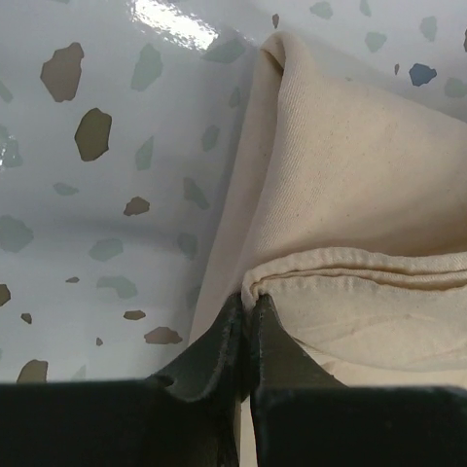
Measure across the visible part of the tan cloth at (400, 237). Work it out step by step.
Real size ≈ 12.1 cm
Endpoints: (381, 366), (420, 106)
Size in pixels = √((420 - 381)² + (366 - 106)²) = 263 px
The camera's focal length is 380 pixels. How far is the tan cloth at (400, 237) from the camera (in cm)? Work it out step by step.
Distance from the camera = focal length × real size / size in pixels = 380 × 12.1 / 263 = 17.5 cm
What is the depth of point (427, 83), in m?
0.205
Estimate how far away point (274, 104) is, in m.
0.146
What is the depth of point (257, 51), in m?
0.158
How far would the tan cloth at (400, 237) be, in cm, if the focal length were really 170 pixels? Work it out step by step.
Distance from the camera = focal length × real size / size in pixels = 170 × 12.1 / 263 = 7.8 cm
